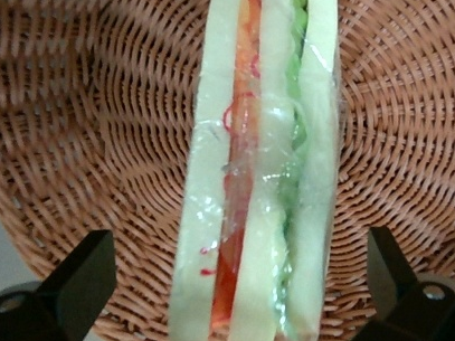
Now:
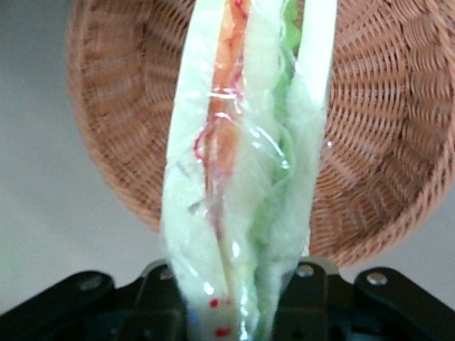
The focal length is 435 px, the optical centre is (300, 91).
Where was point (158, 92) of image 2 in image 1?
[127, 151]
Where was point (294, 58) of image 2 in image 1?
moved
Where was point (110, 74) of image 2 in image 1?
[46, 135]
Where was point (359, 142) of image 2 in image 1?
[441, 180]
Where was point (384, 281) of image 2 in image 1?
on the gripper
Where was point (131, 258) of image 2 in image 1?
out of view
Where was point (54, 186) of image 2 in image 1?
out of view
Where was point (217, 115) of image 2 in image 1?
moved
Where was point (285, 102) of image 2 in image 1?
moved
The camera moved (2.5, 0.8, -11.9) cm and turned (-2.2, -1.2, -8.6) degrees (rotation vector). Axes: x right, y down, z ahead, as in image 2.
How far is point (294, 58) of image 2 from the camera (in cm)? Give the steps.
In image 1: it moved, so can't triangulate
Estimated depth ≈ 13.8 cm
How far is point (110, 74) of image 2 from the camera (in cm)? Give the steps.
In image 1: (46, 135)
Lens distortion: small
Corrected for the turn = (46, 135) rotated by (2.2, 1.2, 8.6) degrees = (56, 81)
Shift in x = 56 − 110 = -54 px
Pixels from centre = 56 − 300 = -244 px
Depth = (focal length × move right − pixels from centre × move ahead) / shift = (435 × 2.5 − (-244) × (-11.9)) / (-54) = (1087.5 − 2903.6) / (-54) = -1816.1 / (-54) = 33.6 cm
